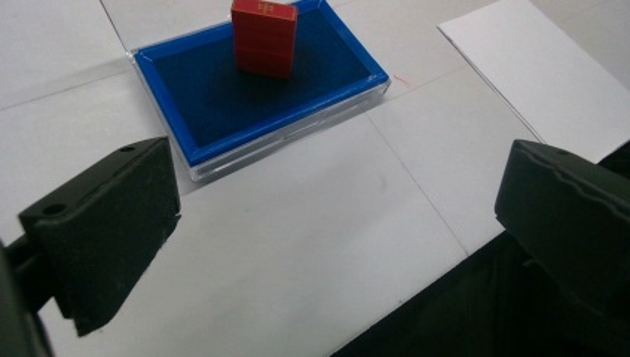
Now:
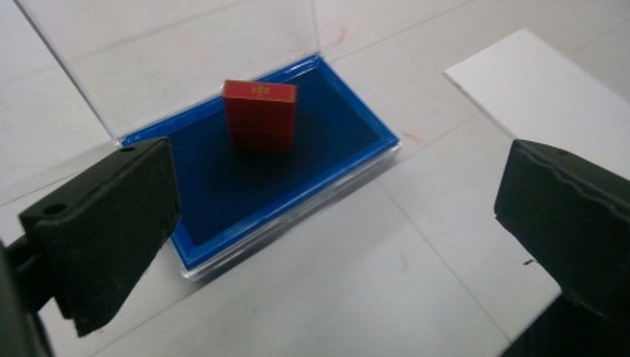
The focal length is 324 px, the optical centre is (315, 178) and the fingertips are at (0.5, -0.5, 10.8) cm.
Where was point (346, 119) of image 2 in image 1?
[342, 55]
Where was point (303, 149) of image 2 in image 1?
[300, 77]
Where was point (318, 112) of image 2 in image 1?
[317, 46]
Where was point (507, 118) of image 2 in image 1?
[492, 72]
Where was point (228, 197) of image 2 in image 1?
[229, 110]
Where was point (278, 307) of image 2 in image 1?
[268, 209]
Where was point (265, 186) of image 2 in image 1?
[263, 105]
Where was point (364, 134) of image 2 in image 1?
[357, 69]
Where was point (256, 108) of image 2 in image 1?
[260, 25]
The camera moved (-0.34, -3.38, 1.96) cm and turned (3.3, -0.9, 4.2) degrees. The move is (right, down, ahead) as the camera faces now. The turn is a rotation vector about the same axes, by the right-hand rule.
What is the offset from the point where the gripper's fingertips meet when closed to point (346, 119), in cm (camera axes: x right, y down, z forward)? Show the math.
Match in image 1: (342, 55)
Lens distortion: small
Corrected for the turn = (342, 55) rotated by (-3.3, 0.9, -4.2) degrees = (338, 74)
Shift in y = 74 - 119 = -45 px
Pixels from centre = 74 - 178 = -104 px
Depth = (focal length * move down - pixels from centre * move ahead) / shift = (324 * (-3.38) - (-104) * 1.96) / (-45) = (-1095.12 - (-203.84)) / (-45) = -891.28 / (-45) = 19.8 cm
Right of the camera = (x - centre x) * depth / focal length = (346 - 315) * 19.8 / 324 = 1.9 cm
Down from the camera = (y - centre y) * depth / focal length = (119 - 178) * 19.8 / 324 = -3.6 cm
From the fingertips = (right, down, depth) - fingertips = (1.9, -3.6, 19.8) - (0.5, -0.5, 10.8) = (1.4, -3.1, 9.0) cm
If I closed now, would that point be between the fingertips? no
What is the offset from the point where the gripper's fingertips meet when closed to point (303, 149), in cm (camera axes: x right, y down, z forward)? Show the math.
Match in image 1: (300, 77)
Lens distortion: small
Corrected for the turn = (300, 77) rotated by (-3.3, 0.9, -4.2) degrees = (299, 98)
Shift in y = 98 - 149 = -51 px
Pixels from centre = 98 - 178 = -80 px
Depth = (focal length * move down - pixels from centre * move ahead) / shift = (324 * (-3.38) - (-80) * 1.96) / (-51) = (-1095.12 - (-156.8)) / (-51) = -938.32 / (-51) = 18.4 cm
Right of the camera = (x - centre x) * depth / focal length = (303 - 315) * 18.4 / 324 = -0.7 cm
Down from the camera = (y - centre y) * depth / focal length = (149 - 178) * 18.4 / 324 = -1.6 cm
From the fingertips = (right, down, depth) - fingertips = (-0.7, -1.6, 18.4) - (0.5, -0.5, 10.8) = (-1.2, -1.1, 7.6) cm
If I closed now, would that point be between the fingertips? no
